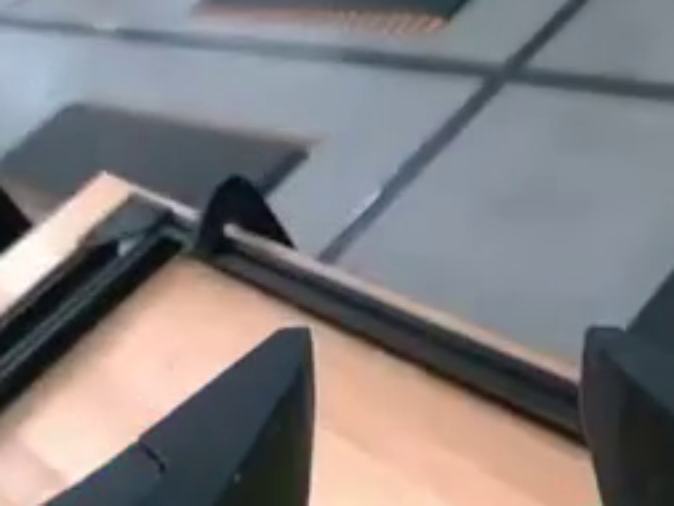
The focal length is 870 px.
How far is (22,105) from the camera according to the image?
3.724m

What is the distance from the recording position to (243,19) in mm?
3423

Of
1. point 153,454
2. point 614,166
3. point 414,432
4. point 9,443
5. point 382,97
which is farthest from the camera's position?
point 382,97

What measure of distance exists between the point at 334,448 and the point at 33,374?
0.260 meters

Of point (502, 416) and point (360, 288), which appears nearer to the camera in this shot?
point (502, 416)

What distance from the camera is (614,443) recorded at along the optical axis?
9.5cm

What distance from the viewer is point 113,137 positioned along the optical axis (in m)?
3.075

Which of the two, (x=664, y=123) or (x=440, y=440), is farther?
(x=664, y=123)

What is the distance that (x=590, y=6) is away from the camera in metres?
2.457

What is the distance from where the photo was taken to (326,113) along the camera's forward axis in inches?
101.37

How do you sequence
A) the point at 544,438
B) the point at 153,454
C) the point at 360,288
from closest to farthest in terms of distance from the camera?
the point at 153,454, the point at 544,438, the point at 360,288

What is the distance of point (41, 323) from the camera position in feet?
2.054

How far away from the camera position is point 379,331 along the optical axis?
484mm

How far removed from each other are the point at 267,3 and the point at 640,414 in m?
3.548

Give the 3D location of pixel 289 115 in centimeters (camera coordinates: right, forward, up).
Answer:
(-14.3, 265.6, 42.2)

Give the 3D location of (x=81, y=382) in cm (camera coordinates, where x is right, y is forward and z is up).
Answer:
(-16.8, 58.5, -8.5)

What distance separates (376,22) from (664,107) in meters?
1.204

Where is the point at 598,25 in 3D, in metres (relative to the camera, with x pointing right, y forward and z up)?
(0.732, 2.366, 0.638)

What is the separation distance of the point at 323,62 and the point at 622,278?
1.496m

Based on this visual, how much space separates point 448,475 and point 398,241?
5.300ft

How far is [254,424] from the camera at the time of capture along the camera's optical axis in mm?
77

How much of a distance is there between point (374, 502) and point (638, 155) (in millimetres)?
1646

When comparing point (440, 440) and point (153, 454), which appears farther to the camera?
point (440, 440)
